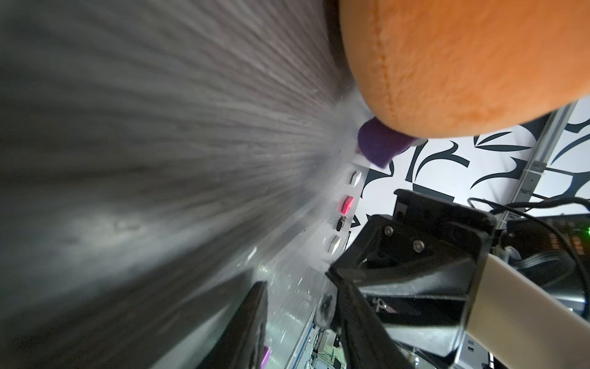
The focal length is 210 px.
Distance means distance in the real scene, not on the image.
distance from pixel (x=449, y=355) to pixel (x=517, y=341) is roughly 0.042 m
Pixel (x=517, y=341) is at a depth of 0.107 m.
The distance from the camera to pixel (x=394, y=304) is 0.131 m.
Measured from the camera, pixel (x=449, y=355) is 0.133 m away.
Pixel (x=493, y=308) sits 0.119 m from the camera.
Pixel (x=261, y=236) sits 0.088 m from the camera.
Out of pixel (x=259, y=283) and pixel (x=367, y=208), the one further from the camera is pixel (x=367, y=208).
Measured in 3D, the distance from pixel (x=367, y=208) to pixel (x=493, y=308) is 0.709 m.
